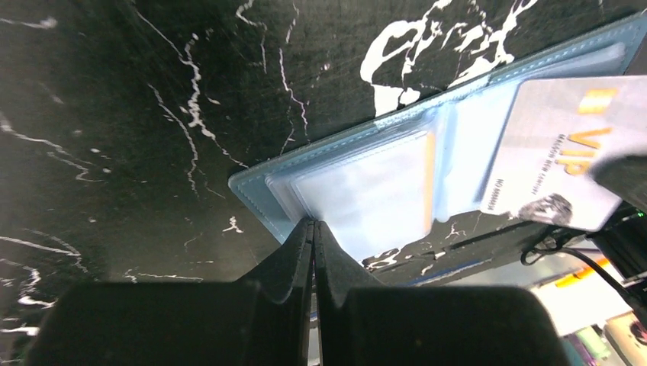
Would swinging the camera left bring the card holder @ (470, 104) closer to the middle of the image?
No.
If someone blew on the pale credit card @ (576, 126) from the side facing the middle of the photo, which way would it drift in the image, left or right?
Right.
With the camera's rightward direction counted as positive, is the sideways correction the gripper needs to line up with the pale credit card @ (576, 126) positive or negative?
Positive.
